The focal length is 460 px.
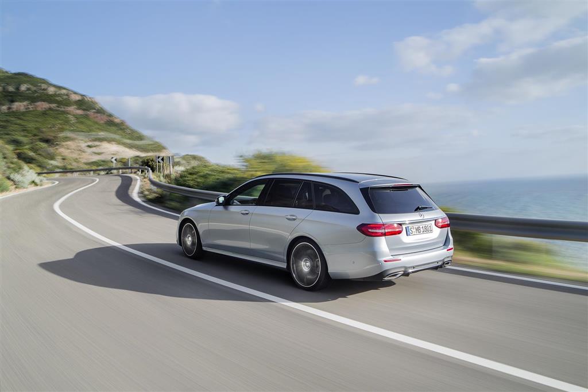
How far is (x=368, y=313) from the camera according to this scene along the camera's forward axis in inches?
196

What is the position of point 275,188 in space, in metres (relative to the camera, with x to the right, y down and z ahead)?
(-0.27, -0.11, 6.55)

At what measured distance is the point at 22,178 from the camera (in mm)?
26109

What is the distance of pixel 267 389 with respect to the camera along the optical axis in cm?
333

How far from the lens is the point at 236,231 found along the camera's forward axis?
6.89 metres

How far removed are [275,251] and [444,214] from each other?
2297 millimetres

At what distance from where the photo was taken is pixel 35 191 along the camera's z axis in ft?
73.5

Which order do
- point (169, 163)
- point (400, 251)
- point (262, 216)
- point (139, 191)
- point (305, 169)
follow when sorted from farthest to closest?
point (169, 163), point (139, 191), point (305, 169), point (262, 216), point (400, 251)

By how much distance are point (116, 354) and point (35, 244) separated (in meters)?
6.34

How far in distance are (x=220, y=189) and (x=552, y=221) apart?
10.3 m

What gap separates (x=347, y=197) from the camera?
5.60m

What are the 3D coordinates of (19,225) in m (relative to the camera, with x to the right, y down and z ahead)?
(-7.00, 0.75, 11.70)

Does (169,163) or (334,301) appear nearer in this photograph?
(334,301)

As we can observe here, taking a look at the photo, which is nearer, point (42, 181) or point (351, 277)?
point (351, 277)

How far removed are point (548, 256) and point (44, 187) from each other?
83.8ft

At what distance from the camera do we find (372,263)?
5199 millimetres

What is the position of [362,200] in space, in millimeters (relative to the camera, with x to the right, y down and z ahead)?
(815, 48, 5461)

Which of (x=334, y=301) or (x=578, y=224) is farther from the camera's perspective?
(x=578, y=224)

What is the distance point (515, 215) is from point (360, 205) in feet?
14.9

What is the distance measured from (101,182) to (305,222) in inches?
987

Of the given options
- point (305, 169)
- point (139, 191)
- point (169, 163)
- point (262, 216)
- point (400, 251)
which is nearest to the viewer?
point (400, 251)

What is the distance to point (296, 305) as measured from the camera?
17.3ft

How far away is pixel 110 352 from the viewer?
3.98 metres
